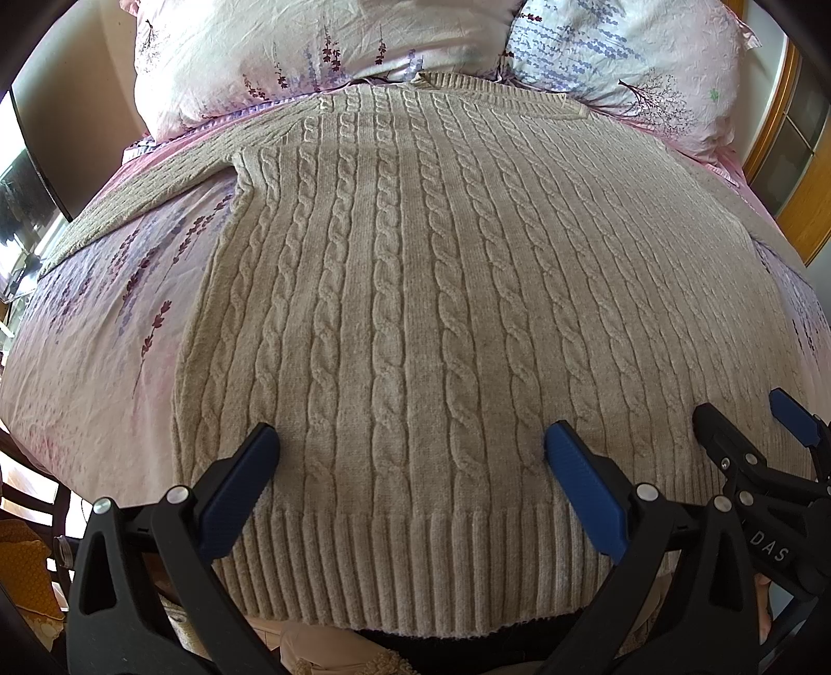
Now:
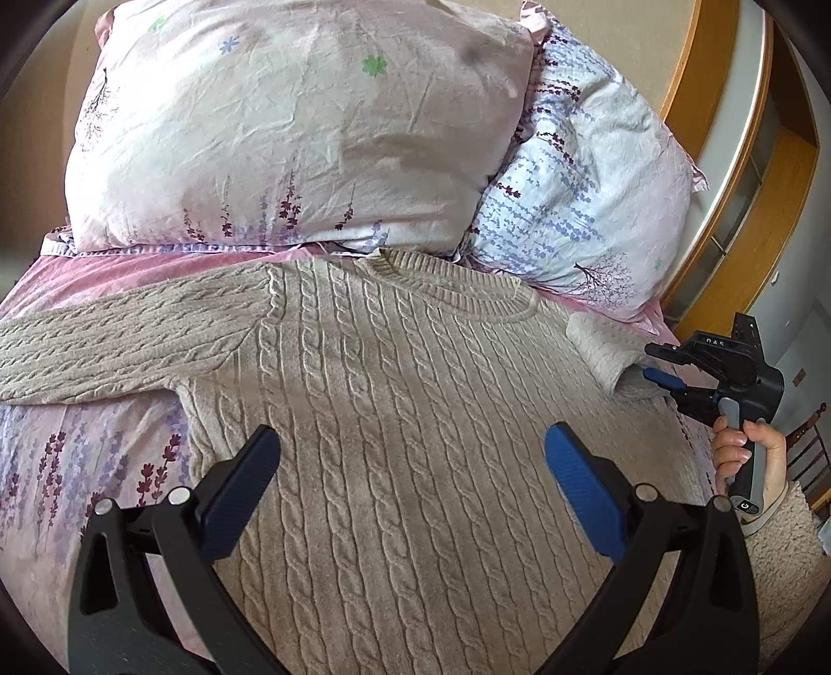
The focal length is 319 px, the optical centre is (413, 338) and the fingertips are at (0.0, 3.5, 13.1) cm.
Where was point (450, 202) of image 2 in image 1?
[474, 29]
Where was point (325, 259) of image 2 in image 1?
[369, 85]
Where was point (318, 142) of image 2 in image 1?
[339, 2]
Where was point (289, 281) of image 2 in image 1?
[337, 99]
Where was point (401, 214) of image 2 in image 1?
[429, 41]
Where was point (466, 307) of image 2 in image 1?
[505, 104]
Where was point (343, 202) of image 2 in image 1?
[374, 39]
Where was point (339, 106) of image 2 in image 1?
out of view
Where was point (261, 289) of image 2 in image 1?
[312, 109]
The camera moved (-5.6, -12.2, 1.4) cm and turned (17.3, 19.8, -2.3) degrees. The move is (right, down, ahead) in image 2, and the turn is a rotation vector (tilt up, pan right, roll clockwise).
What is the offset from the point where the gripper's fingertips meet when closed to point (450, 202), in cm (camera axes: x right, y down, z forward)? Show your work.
In image 1: (474, 29)
Lens distortion: too large to triangulate
Estimated depth ~ 32.1 cm
Right of the camera ~ 3.9 cm
Down from the camera ~ -14.8 cm
From the fingertips = (right, down, depth) - fingertips = (3.9, -14.8, 32.1) - (0.0, 3.5, 13.1) = (3.9, -18.3, 19.0) cm
Is that point where the fingertips would close? no
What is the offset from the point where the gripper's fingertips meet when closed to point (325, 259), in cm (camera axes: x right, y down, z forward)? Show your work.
In image 1: (369, 85)
Lens distortion: too large to triangulate
Estimated depth ~ 29.8 cm
Right of the camera ~ -8.7 cm
Down from the camera ~ -7.8 cm
From the fingertips = (right, down, depth) - fingertips = (-8.7, -7.8, 29.8) - (0.0, 3.5, 13.1) = (-8.7, -11.3, 16.7) cm
Is that point where the fingertips would close? no
